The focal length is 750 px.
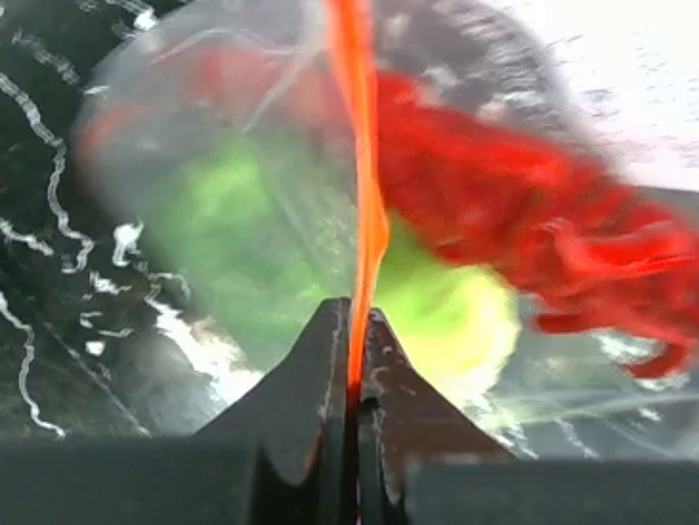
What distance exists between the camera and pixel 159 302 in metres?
0.371

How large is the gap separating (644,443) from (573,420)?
55 millimetres

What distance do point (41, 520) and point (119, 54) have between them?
36.9 centimetres

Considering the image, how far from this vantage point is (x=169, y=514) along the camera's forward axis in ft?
0.109

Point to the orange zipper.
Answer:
[361, 140]

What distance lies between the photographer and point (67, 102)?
0.361 m

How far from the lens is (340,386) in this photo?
10.0 cm

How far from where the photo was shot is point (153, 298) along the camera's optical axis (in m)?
0.371

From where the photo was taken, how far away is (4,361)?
0.348 meters

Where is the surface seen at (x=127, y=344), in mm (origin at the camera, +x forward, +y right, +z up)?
(366, -108, -40)

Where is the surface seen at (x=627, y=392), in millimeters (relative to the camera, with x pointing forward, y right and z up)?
(460, 172, -80)

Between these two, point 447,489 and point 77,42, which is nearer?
point 447,489

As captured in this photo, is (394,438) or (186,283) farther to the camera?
(186,283)

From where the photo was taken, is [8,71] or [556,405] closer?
[8,71]

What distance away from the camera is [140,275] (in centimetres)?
36.9

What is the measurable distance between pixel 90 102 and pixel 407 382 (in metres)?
0.310

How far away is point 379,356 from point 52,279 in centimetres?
28.4

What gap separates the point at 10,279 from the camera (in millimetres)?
350
